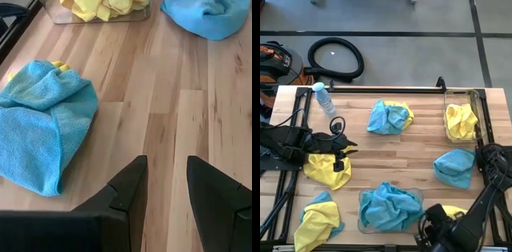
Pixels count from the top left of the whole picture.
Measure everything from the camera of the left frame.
> How far must the arm move sideways so the gripper is aligned with the teal towel near <29, 122> (centimeters)?
16.4cm to the left
> How far ahead of the fingertips, along the approach axis, is the teal towel near <29, 122> (centimeters)?
17.5cm
